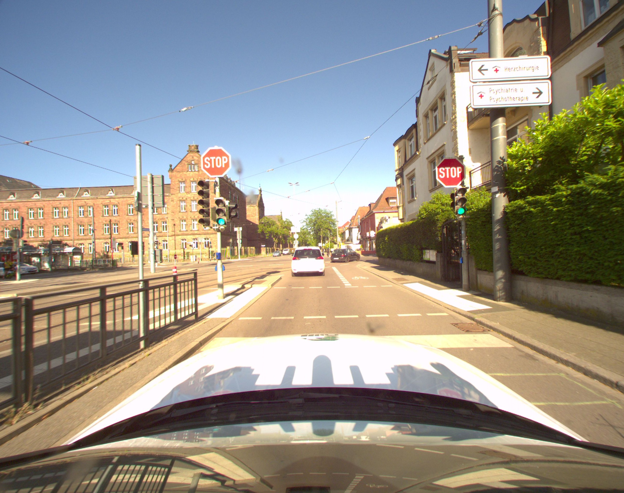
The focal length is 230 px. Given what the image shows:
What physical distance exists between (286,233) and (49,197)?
54396 millimetres

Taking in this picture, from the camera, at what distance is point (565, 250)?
14.0 feet

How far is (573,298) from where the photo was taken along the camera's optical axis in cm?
435

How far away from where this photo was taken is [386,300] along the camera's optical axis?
6540 millimetres

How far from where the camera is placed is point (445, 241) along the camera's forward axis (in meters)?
8.99

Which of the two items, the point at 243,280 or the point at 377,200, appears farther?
the point at 377,200

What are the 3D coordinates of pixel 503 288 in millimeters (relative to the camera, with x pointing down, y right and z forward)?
(1021, 4496, 5615)

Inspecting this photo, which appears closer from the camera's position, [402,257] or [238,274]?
[402,257]

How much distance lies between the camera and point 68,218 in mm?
48095

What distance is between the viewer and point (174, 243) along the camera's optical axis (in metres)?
46.7

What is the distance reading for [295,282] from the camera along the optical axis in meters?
10.4

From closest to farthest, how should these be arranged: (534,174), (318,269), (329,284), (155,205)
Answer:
(534,174) < (329,284) < (318,269) < (155,205)

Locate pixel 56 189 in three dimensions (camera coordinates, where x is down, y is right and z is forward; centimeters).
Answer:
(-1160, -5470, 4909)

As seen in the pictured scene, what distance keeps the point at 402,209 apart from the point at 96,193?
6071 centimetres

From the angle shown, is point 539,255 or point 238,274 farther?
point 238,274

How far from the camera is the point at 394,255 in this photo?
46.0 feet

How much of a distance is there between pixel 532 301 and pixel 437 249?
13.8ft

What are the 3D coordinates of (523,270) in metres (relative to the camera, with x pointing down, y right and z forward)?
(0.56, 4.64, 5.23)

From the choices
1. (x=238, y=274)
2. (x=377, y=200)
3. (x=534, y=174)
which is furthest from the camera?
(x=377, y=200)

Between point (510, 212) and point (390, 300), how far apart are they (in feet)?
11.5

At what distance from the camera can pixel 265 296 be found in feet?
24.5

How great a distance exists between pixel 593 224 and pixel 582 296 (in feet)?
4.29

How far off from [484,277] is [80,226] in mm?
68413
